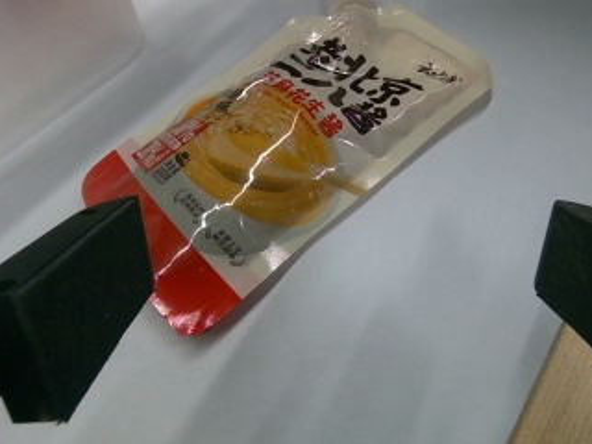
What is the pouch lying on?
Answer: A white surface
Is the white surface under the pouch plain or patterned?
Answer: Plain
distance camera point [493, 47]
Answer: 18.8 cm
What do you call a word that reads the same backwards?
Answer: A palindrome
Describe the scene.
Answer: A shiny sauce pouch with Chinese writing and a picture of a bowl of sauce lies on a white surface. Two dark gripper fingers reach in from the left and right edges. A pale translucent object is at the top left, and a bit of light brown wood-like surface shows at the bottom right.
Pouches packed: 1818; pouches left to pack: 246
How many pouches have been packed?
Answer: 1818 pouches
